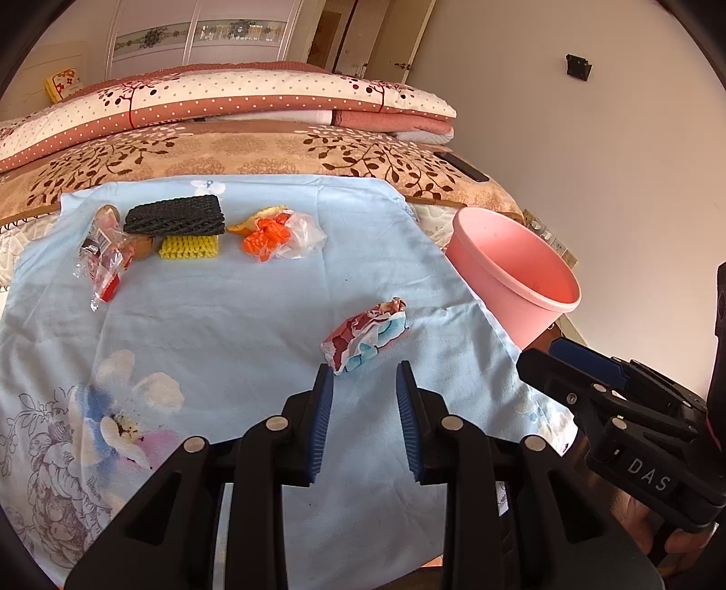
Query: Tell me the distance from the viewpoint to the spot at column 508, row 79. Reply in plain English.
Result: Somewhere near 116.3cm.
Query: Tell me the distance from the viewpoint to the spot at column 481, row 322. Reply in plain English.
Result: Somewhere near 24.8cm.
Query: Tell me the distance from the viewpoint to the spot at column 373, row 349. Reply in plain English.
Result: Somewhere near 19.3cm.
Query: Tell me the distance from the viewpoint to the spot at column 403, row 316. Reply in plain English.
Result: Somewhere near 21.0cm.
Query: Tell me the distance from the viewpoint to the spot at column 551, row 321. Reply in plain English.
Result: Somewhere near 30.9cm.
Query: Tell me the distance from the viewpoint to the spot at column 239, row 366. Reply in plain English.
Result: Somewhere near 16.8cm.
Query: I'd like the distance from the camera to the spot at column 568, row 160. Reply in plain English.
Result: Roughly 100.5cm.
